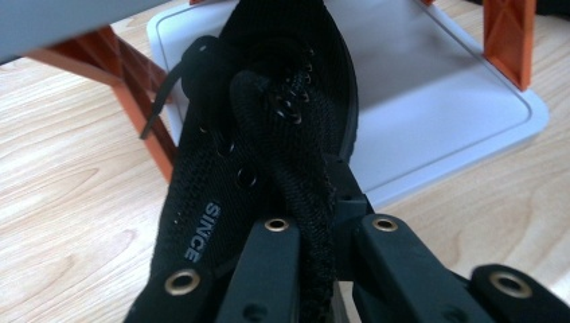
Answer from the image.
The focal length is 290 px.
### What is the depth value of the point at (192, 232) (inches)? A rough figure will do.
4 inches

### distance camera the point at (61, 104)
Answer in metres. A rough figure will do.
0.26 metres

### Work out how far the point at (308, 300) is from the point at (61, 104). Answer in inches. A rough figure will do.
11 inches

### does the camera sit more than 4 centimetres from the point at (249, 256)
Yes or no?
yes

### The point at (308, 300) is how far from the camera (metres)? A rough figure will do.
0.07 metres

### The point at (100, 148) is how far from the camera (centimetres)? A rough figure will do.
23 centimetres

